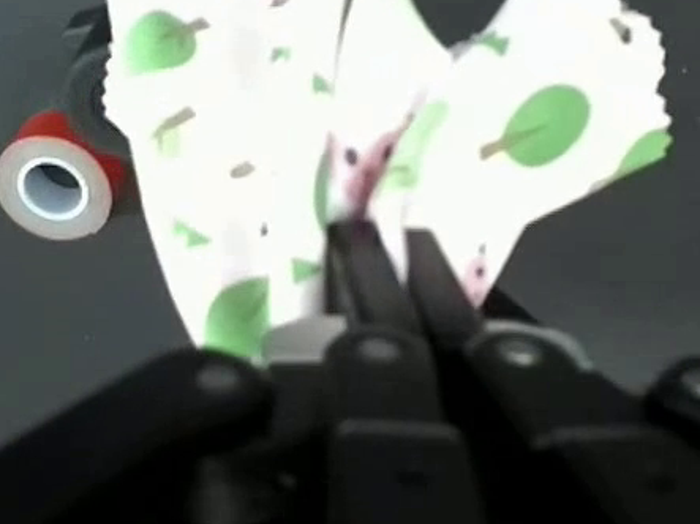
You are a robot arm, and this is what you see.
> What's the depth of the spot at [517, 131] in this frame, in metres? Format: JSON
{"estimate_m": 0.177}
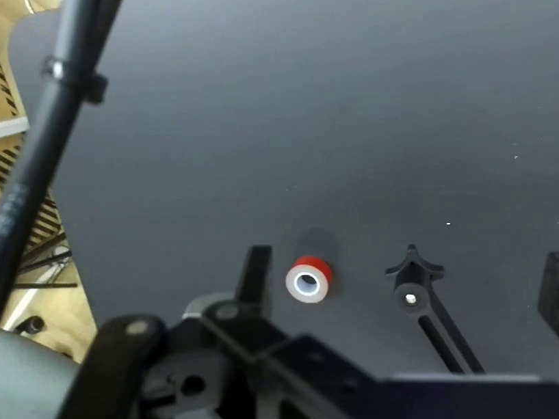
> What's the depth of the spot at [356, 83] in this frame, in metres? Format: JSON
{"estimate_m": 0.524}
